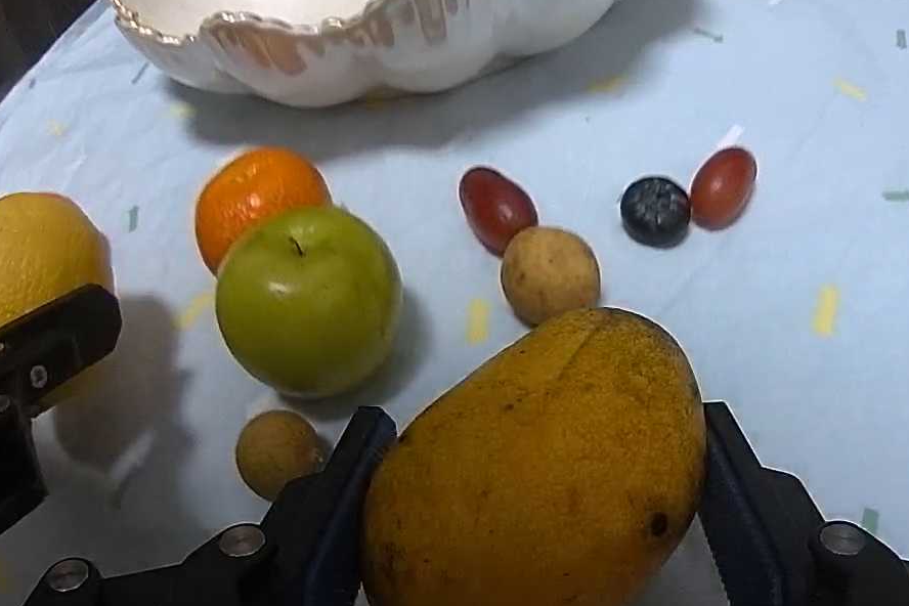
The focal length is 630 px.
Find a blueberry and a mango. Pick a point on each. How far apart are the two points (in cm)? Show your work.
Blueberry: at (656, 212), depth ~ 18.0 cm
Mango: at (536, 488), depth ~ 8.6 cm
Gap across the image ~ 5.6 cm
Depth gap = 18.0 - 8.6 = 9.4 cm
Straight-line distance = sqrt(gap across the image**2 + depth gap**2) = sqrt(5.6**2 + 9.4**2) = 10.9 cm
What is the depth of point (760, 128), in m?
0.214
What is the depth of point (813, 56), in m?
0.241
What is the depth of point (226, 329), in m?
0.138
